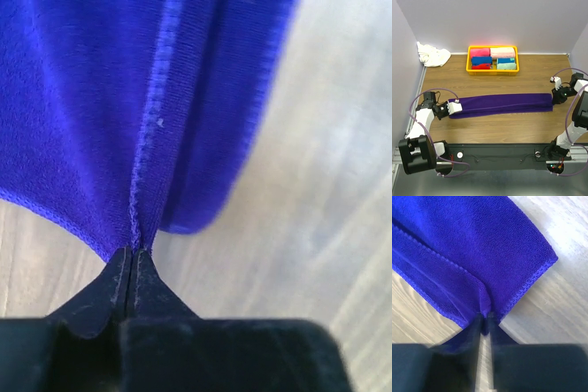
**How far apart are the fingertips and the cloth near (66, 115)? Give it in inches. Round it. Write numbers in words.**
three inches

